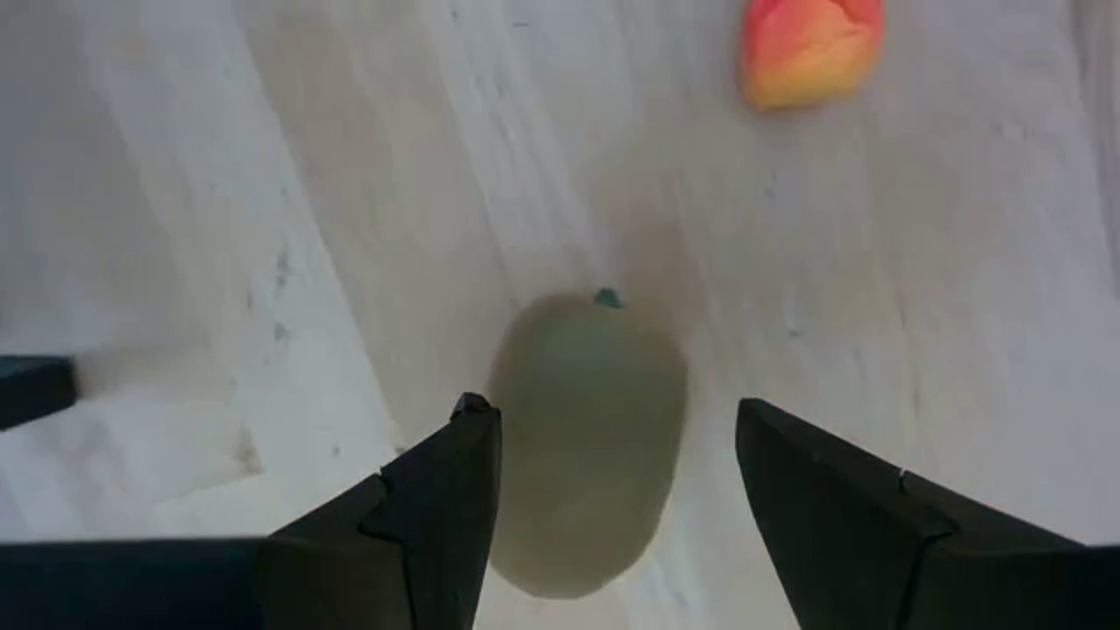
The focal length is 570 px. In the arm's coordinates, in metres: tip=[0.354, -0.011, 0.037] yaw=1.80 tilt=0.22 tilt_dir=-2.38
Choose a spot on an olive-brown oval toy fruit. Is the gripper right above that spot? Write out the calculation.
Olive-brown oval toy fruit: at (587, 436)
Going straight down, the gripper lands at: (620, 385)
Gap right in the image ≈ -0.007 m
Gap up in the image ≈ -0.012 m
Image right, in the arm's axes = (cos(yaw), sin(yaw)) = (cos(1.80), sin(1.80)) = (-0.227, 0.974)
Image up, in the arm's axes = (-sin(yaw), cos(yaw)) = (-0.974, -0.227)
Move = gap right × image right + gap up × image up = -0.007 × (-0.227, 0.974) + (-0.012) × (-0.974, -0.227) = (0.013, -0.004) m
Target = tip + move = (0.354, -0.011) + (0.013, -0.004) = (0.367, -0.015) m
Length of the move = √(0.013² + (-0.004)²) = 0.014 m
Lined up (within 0.02 m)? 0.014 < 0.02, so yes
